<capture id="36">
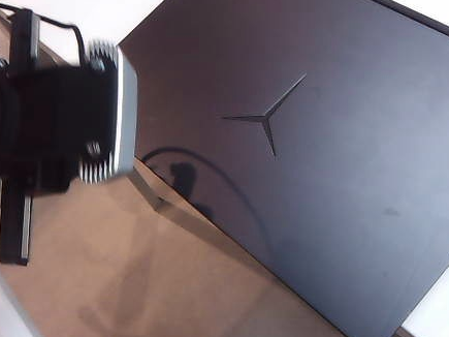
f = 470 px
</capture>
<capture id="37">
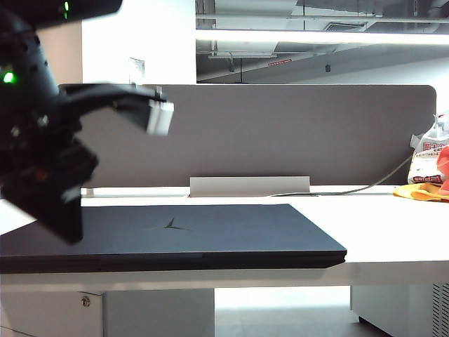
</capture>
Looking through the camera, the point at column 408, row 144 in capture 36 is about 35.7 centimeters away.
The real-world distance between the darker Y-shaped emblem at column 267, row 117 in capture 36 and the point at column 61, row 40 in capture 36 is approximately 25.3 centimeters.
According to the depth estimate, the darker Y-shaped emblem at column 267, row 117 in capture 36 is 39.6 centimeters from the camera.
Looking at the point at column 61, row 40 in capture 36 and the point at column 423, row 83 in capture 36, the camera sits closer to the point at column 423, row 83 in capture 36.
